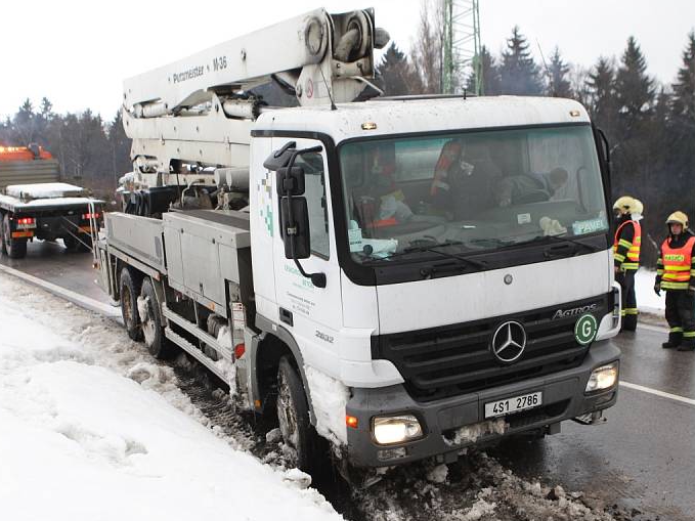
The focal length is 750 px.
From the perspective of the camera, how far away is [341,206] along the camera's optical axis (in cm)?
436

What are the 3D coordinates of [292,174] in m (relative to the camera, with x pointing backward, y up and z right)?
(-4.38, 0.50, -0.32)

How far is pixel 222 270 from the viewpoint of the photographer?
6.08m

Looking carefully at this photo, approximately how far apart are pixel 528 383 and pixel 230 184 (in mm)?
3350

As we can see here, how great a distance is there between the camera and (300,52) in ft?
20.6

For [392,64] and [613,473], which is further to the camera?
[392,64]

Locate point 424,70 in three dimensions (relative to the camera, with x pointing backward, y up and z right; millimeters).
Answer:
(-31853, 8122, 3273)

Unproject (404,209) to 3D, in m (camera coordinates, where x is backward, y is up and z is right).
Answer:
(-4.42, 0.30, 0.34)

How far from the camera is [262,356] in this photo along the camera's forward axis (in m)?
5.65

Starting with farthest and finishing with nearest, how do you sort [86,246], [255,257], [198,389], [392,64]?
[392,64] → [86,246] → [198,389] → [255,257]

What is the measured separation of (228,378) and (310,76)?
2652 millimetres

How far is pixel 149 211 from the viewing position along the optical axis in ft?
30.3

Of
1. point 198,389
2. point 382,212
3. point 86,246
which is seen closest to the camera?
point 382,212

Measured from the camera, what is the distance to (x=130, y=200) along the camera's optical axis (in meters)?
9.86

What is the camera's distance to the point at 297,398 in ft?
16.8

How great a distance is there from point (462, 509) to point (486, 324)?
3.85ft

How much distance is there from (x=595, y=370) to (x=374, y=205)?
74.6 inches

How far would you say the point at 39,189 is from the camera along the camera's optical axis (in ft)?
59.8

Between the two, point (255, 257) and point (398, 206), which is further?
point (255, 257)

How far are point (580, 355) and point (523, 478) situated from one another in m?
0.94

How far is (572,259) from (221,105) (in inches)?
169

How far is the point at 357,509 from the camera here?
486 centimetres
